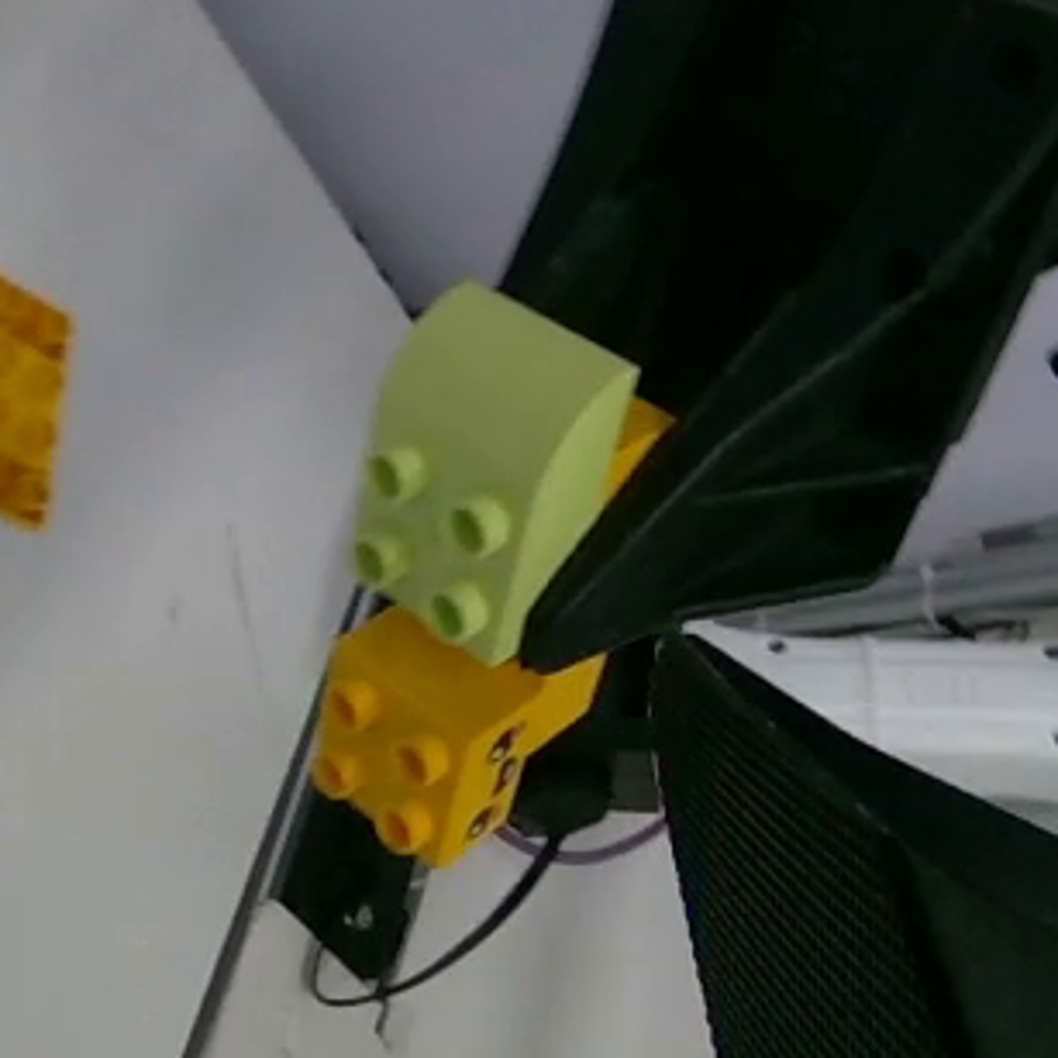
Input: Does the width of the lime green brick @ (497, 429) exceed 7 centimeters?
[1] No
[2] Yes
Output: 1
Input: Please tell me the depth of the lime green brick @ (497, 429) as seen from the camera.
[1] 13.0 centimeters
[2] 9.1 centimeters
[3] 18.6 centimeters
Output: 3
